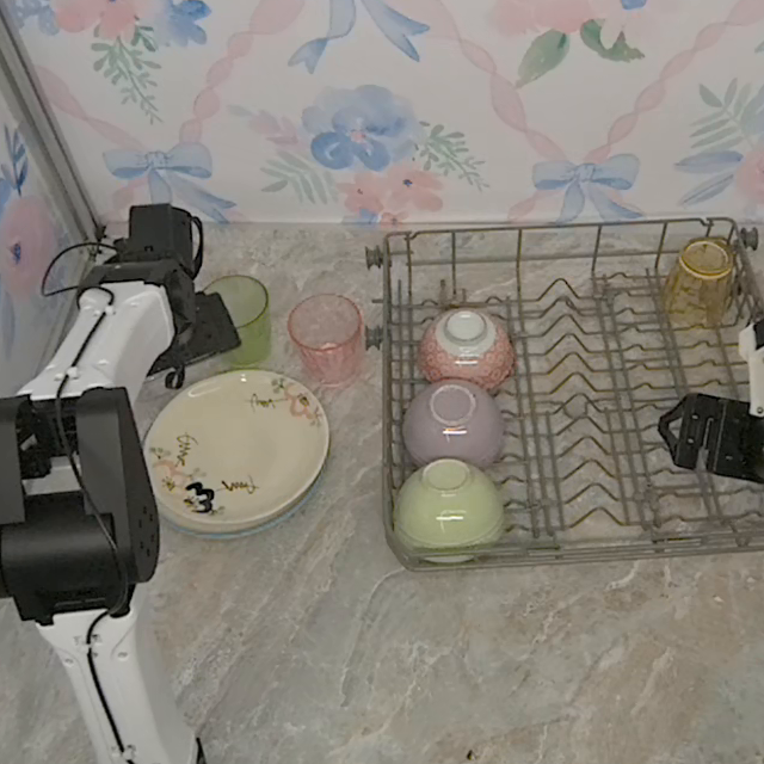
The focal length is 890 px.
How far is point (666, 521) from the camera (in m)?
0.95
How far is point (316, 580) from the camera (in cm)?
91.4
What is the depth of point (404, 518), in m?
0.90
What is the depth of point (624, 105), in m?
1.12
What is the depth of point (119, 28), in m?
1.03
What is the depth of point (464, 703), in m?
0.84
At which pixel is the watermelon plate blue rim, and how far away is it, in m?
(266, 529), 0.915 m
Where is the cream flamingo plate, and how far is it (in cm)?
(221, 449), 97.9 cm
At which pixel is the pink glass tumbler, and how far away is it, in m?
(324, 328), 1.039 m
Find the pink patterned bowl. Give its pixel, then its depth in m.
(460, 344), 1.036 m
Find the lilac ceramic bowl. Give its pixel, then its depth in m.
(442, 419), 0.951 m
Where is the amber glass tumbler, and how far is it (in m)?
(700, 283), 1.073 m
